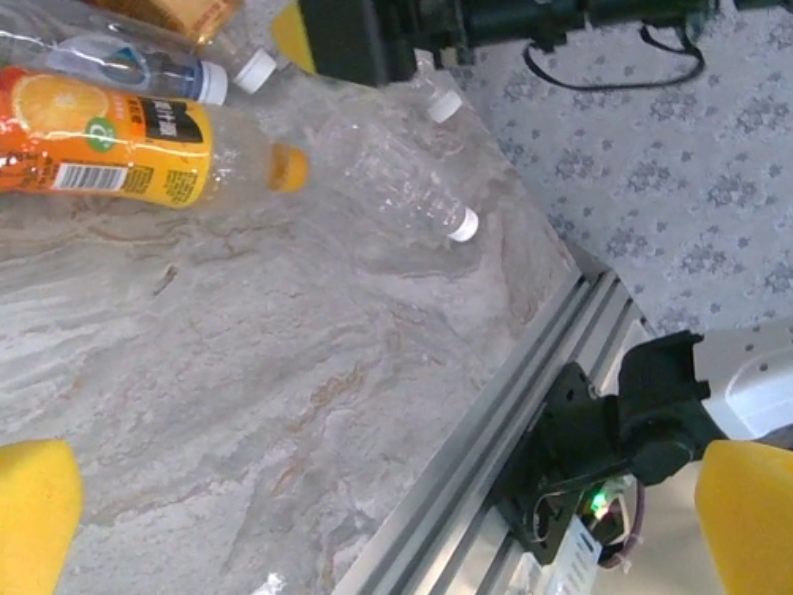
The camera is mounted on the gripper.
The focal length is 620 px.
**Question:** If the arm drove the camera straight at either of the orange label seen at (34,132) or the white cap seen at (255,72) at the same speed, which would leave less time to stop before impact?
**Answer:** the orange label

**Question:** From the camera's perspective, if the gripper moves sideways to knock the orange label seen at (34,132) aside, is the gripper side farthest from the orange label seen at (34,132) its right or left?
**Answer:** right

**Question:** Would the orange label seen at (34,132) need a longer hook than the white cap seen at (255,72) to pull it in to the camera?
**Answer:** no

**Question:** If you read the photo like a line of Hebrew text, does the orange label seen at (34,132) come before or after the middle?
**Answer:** after

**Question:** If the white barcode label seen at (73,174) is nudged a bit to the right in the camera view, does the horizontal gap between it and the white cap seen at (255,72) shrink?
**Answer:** yes

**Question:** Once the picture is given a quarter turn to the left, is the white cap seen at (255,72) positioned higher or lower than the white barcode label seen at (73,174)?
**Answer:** higher

